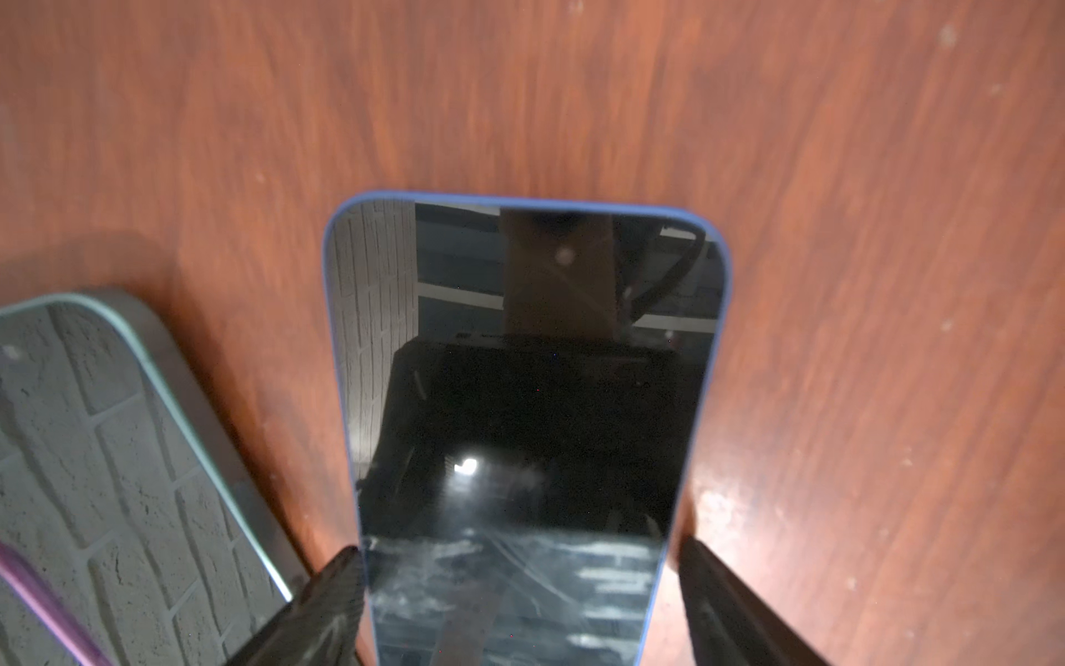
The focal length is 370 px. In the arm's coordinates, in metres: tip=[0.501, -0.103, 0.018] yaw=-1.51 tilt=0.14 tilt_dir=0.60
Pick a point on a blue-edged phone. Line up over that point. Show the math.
Blue-edged phone: at (519, 357)
Where the gripper would land: (525, 553)
Error right in the image ≈ -0.001 m
Error up in the image ≈ 0.051 m
Image right, in the arm's axes = (cos(yaw), sin(yaw)) = (cos(-1.51), sin(-1.51)) = (0.061, -0.998)
Image up, in the arm's axes = (-sin(yaw), cos(yaw)) = (0.998, 0.061)
Move = error right * image right + error up * image up = -0.001 * (0.061, -0.998) + 0.051 * (0.998, 0.061) = (0.051, 0.004) m
Goal = tip + move = (0.501, -0.103) + (0.051, 0.004) = (0.552, -0.099) m
Distance to move = sqrt(0.051^2 + 0.004^2) = 0.051 m
Lined up before moving (within 0.02 m)? 0.051 >= 0.02, so no
